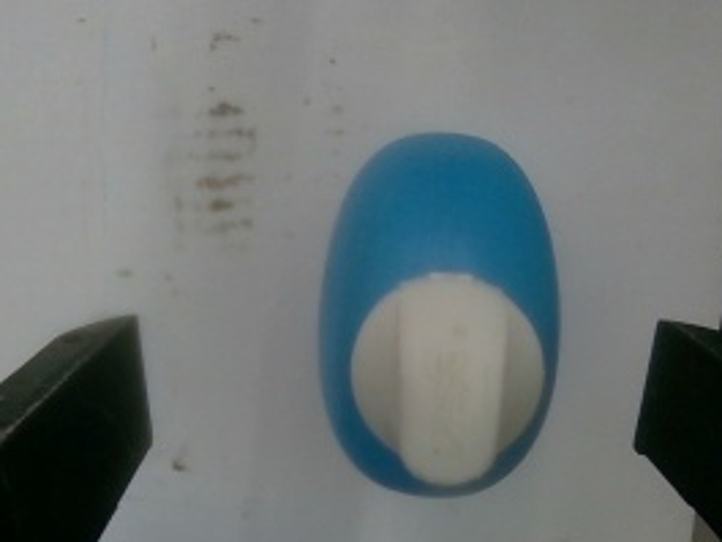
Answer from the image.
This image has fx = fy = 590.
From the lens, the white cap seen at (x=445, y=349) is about 9 cm away.
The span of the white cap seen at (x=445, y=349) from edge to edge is 3 cm.
